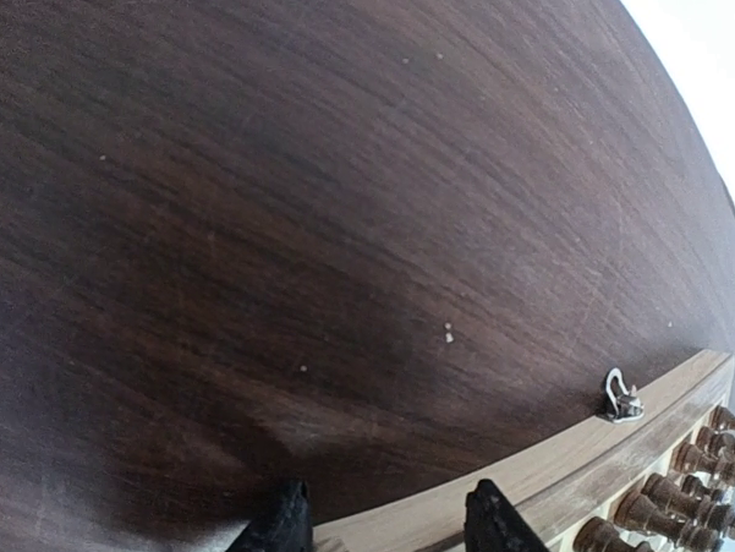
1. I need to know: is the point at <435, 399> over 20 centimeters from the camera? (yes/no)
No
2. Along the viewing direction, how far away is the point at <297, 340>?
9.2 centimeters
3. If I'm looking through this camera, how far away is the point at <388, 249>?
10.0 centimeters
